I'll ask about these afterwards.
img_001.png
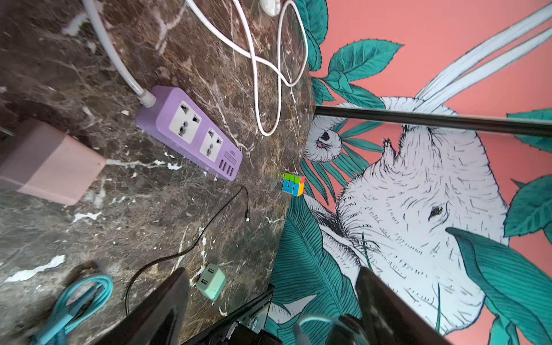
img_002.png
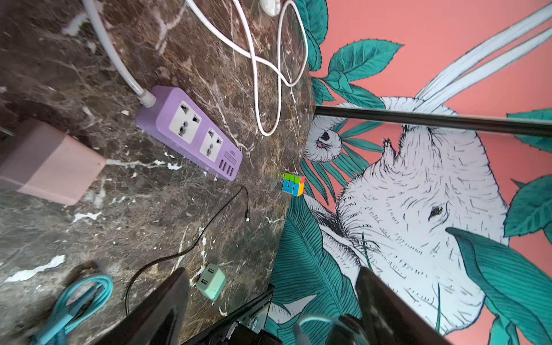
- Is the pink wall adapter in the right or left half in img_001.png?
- left
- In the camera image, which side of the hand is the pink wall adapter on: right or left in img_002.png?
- left
